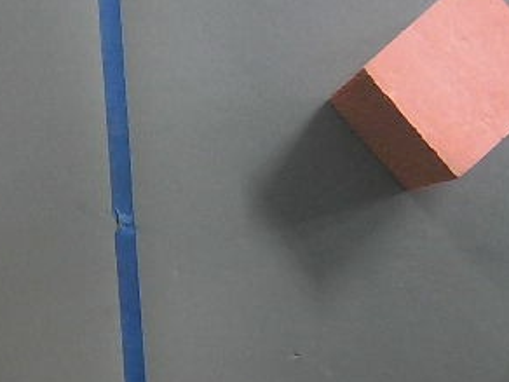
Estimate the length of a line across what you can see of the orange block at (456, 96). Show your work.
Physical span ≈ 5.8 cm
Opposite edges: (401, 34), (497, 142)
Apparent span = sqrt((497 - 401)^2 + (142 - 34)^2) = 144 px
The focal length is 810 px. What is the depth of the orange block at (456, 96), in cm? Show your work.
Distance from the camera = focal length * physical span / apparent span = 810 * 5.8 / 144 = 32.6 cm
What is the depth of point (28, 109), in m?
0.374
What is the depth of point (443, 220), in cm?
38.5
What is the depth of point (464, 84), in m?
0.325
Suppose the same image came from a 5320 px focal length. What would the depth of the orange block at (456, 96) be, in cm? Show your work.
Distance from the camera = focal length * physical span / apparent span = 5320 * 5.8 / 144 = 214.3 cm
